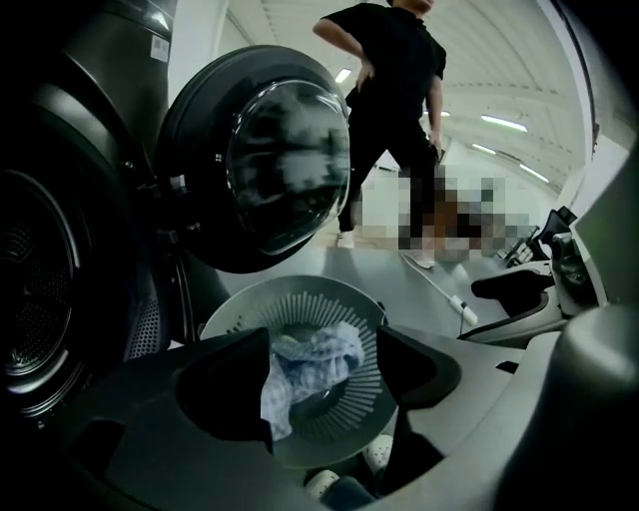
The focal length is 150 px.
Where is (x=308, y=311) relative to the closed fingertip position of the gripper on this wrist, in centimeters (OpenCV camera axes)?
(-5.2, 11.0, 31.0)

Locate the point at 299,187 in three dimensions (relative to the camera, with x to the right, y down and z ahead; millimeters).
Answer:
(-45, -126, 263)

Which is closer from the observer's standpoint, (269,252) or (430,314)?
(269,252)

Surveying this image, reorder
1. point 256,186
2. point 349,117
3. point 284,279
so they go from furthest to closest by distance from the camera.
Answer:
point 349,117 → point 284,279 → point 256,186

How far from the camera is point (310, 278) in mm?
321

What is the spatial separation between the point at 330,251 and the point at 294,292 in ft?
1.73

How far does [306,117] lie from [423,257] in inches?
37.83

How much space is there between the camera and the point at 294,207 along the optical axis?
27.3cm

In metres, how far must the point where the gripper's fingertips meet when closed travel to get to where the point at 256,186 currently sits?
0.20

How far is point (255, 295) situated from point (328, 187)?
0.30 meters

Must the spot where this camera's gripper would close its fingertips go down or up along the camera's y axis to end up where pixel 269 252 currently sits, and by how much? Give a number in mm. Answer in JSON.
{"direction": "up", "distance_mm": 60}

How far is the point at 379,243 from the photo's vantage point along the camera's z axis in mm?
1142

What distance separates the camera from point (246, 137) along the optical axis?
0.472 feet

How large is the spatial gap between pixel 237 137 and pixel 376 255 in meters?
0.87

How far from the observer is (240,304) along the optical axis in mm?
272

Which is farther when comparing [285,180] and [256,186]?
[285,180]

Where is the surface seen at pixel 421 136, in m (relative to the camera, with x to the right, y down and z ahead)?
(0.461, -0.561, 0.525)

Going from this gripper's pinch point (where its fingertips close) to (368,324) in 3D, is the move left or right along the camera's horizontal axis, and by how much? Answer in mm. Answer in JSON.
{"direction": "right", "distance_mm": 96}

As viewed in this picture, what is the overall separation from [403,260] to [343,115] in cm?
84.5

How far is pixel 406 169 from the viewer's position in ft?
2.14

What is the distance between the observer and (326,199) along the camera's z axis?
13.99 inches

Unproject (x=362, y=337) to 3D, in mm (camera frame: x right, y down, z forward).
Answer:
(98, 204, 341)

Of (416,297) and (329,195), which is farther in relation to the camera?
(416,297)

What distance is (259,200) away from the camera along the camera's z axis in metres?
0.20

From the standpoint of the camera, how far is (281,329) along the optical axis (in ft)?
1.51

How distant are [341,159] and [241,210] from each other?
28.4 centimetres

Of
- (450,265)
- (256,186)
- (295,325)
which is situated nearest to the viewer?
(256,186)
